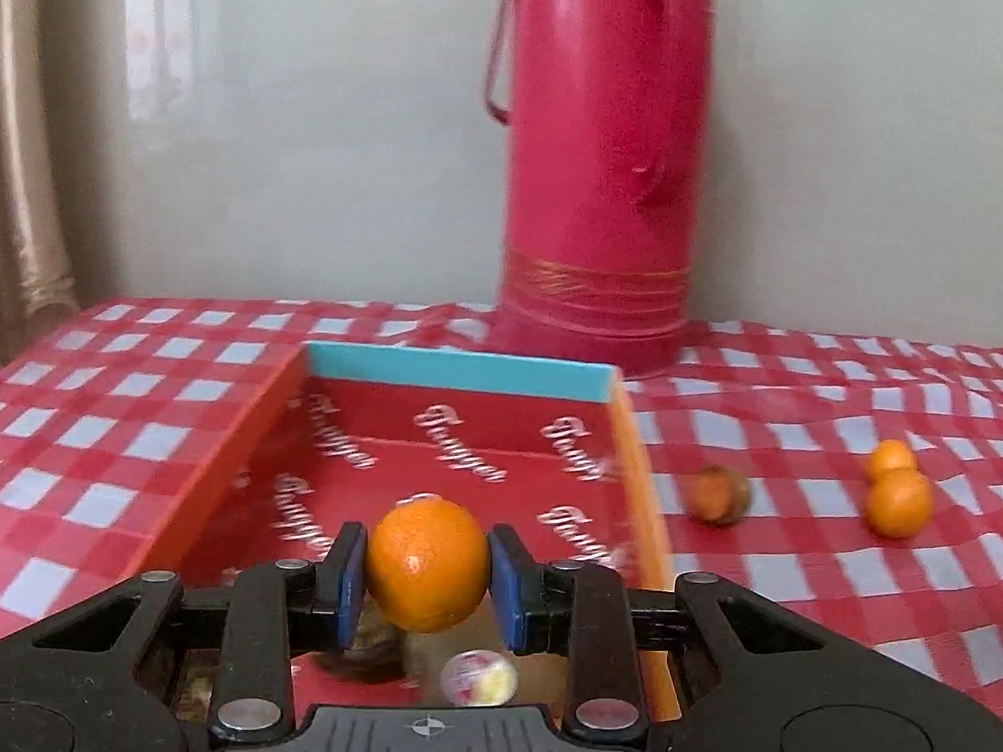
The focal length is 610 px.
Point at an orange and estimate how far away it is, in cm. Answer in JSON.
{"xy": [426, 555], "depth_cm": 12.4}
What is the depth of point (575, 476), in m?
0.308
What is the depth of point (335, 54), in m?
0.468
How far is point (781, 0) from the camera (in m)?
0.383
